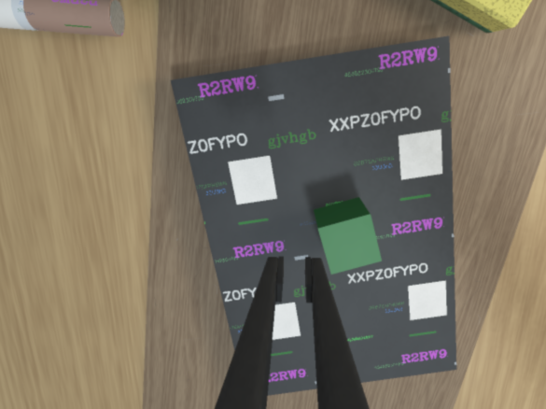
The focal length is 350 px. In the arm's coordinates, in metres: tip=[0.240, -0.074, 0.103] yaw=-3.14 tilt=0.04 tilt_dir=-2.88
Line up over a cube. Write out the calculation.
Cube: at (347, 235)
Going straight down, the gripper lands at: (289, 193)
Offset right in the image ≈ 0.034 m
Offset up in the image ≈ -0.016 m
Image right, in the arm's axes = (cos(yaw), sin(yaw)) = (cos(-3.14), sin(-3.14)) = (-1.000, -0.002)
Image up, in the arm's axes = (-sin(yaw), cos(yaw)) = (0.002, -1.000)
Move = offset right × image right + offset up × image up = 0.034 × (-1.000, -0.002) + (-0.016) × (0.002, -1.000) = (-0.034, 0.016) m
New position = tip + move = (0.240, -0.074) + (-0.034, 0.016) = (0.206, -0.058) m
Length of the move = √((-0.034)² + 0.016²) = 0.038 m
Lined up to begin with (within 0.02 m)? 0.038 ≥ 0.02, so no
